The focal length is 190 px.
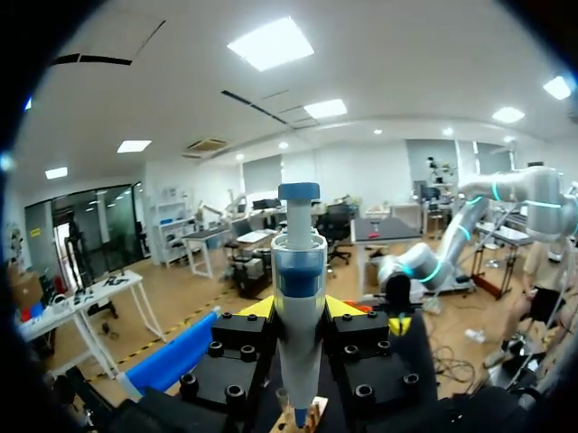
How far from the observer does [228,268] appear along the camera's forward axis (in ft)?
9.992

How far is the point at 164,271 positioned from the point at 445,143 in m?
7.750

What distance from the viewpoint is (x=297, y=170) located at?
550.8 cm

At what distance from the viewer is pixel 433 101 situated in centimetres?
201.0

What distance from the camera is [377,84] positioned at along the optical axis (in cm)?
185.9

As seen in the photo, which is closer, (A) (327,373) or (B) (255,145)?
(A) (327,373)

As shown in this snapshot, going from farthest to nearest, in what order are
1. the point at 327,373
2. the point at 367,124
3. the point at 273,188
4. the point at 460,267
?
the point at 273,188, the point at 367,124, the point at 460,267, the point at 327,373

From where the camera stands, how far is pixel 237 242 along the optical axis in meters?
2.240

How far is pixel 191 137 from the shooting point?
2.990 metres

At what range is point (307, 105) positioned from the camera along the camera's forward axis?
2.563 metres

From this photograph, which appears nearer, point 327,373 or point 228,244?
point 327,373

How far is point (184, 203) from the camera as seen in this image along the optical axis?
437.4cm

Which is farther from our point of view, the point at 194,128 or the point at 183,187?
the point at 183,187

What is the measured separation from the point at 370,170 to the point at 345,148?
35.74 inches

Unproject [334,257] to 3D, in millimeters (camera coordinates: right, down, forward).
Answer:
(661, 583, 3451)

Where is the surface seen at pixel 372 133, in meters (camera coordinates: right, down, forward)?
(1.767, -2.200, 3.973)

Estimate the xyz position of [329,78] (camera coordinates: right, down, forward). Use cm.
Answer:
(36.8, -178.4, 178.5)

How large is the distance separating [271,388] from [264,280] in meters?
2.473

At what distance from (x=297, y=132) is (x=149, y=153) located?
3306 mm

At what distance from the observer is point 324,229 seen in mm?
3408

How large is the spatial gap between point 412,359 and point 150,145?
437.2 cm

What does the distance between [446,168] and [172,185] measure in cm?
551.7

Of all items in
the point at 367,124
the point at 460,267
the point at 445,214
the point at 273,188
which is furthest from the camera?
the point at 273,188
